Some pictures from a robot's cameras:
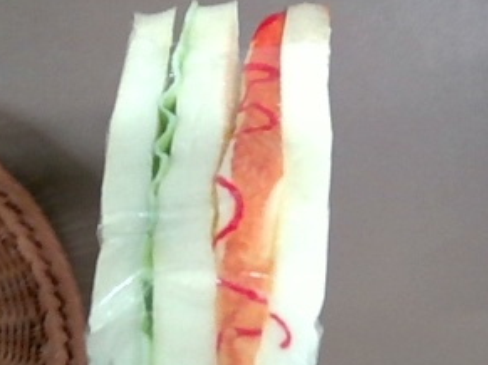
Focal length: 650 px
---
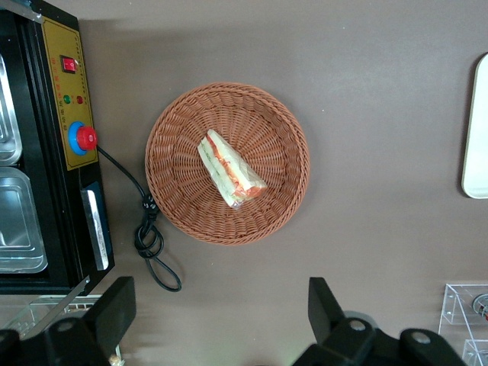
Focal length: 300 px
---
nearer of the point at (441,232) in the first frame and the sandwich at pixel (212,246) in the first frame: sandwich at pixel (212,246) in the first frame
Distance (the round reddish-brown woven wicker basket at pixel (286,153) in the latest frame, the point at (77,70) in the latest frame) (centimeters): 39
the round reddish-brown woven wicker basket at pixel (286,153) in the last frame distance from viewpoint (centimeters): 55
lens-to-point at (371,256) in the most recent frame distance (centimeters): 61
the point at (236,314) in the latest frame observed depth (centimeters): 66
